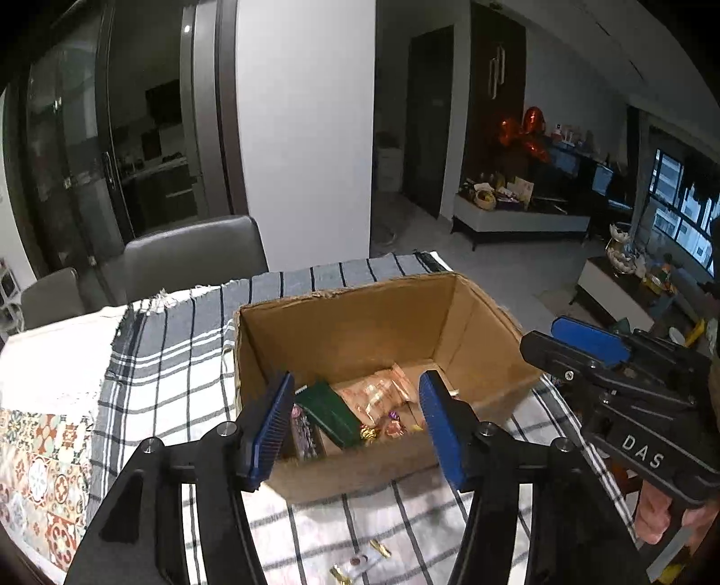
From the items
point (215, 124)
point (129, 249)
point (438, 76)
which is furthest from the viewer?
point (438, 76)

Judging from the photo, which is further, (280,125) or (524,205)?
(524,205)

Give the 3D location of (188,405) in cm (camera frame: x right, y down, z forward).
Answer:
(-23.1, 13.6, 31.0)

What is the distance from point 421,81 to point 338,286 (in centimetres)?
302.3

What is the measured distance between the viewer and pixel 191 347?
39.3 centimetres

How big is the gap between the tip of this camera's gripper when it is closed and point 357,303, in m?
0.14

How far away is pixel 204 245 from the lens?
1.750ft

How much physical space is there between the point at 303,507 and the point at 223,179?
52.02 inches

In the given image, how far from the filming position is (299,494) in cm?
19.2

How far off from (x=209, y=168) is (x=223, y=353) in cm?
116.9

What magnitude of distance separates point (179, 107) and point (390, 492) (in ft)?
12.34

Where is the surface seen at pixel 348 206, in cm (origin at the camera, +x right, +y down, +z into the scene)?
(-4.4, -49.1, 130.3)

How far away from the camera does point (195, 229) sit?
1.729 feet

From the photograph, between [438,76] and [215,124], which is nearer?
[215,124]

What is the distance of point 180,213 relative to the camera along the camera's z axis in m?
2.60

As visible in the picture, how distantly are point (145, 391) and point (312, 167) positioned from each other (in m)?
1.11

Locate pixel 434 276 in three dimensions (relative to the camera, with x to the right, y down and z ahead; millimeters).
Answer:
(80, -31, 279)

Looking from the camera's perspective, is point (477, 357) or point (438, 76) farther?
point (438, 76)

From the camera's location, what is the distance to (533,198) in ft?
7.49

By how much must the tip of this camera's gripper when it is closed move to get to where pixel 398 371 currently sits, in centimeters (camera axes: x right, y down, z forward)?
(5.1, 4.6, 20.6)

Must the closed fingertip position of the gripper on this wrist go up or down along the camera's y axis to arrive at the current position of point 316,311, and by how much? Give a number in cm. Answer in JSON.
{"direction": "up", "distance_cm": 3.0}

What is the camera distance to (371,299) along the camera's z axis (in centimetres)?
26.9

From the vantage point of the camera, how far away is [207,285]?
544 mm

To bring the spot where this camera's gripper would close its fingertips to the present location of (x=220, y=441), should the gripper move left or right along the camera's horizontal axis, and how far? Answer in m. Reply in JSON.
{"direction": "left", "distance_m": 0.042}

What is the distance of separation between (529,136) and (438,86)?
1.01 meters

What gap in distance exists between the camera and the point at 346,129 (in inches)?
41.20

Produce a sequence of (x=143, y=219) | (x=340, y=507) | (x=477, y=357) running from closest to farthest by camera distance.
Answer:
(x=340, y=507)
(x=477, y=357)
(x=143, y=219)
